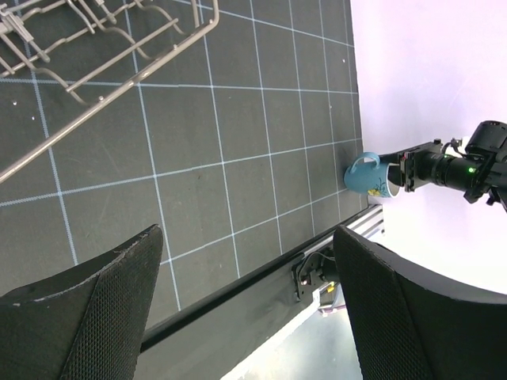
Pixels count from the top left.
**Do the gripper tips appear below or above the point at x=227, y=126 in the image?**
Below.

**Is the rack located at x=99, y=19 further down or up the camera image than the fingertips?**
Up.

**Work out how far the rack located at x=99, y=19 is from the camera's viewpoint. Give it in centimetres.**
About 32.5 cm.

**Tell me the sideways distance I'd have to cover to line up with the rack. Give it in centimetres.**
Left 15.8 cm.

